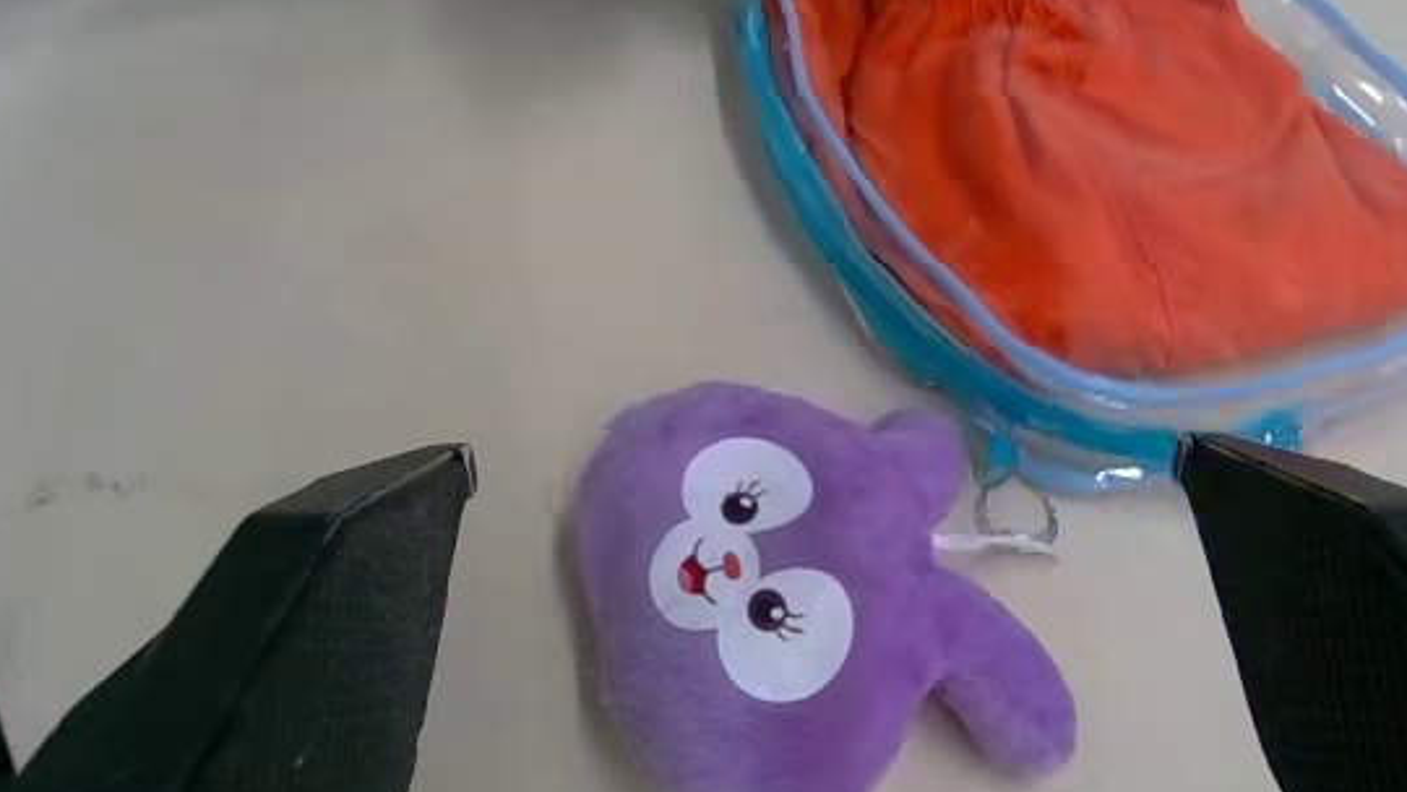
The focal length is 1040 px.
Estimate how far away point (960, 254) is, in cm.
28.0
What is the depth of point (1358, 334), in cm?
29.0
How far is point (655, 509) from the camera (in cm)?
20.9
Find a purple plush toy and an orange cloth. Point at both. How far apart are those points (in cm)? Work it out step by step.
Purple plush toy: pixel (782, 621), depth ~ 19.3 cm
Orange cloth: pixel (1048, 82), depth ~ 31.2 cm
Difference in the image plane ~ 15.9 cm
Depth difference = 31.2 - 19.3 = 11.9 cm
Straight-line distance = sqrt(difference in the image plane**2 + depth difference**2) = sqrt(15.9**2 + 11.9**2) = 19.9 cm
